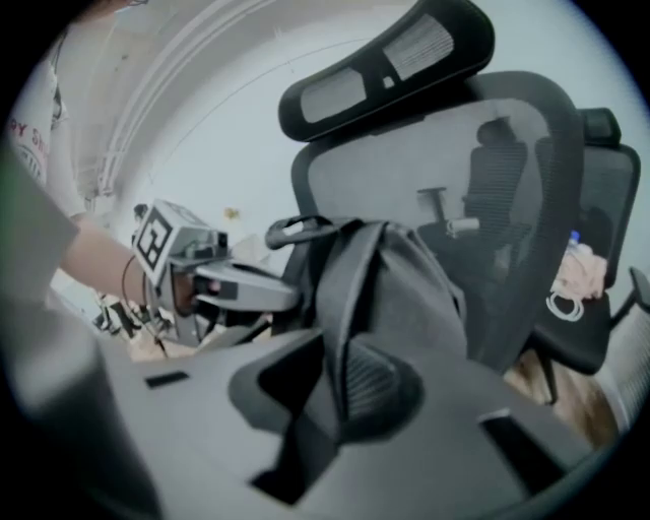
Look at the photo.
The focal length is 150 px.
Compared with pixel 448,185, pixel 245,147 is farther from the lens by 92.6 cm.
Taking depth into account, pixel 351,145 and pixel 283,301 are 30.3 cm apart.
From pixel 245,147 to pixel 306,140 it is 131.9 cm.
Of pixel 306,140 and pixel 283,301, the shallower in depth is pixel 283,301.
When pixel 351,145 and pixel 278,262 are compared by distance to the camera, the closer is pixel 351,145.
Relative to the camera, pixel 285,158 sits at a depth of 112.3 cm.
The straight-line distance between pixel 278,262 and pixel 285,158 is 100.0 cm.
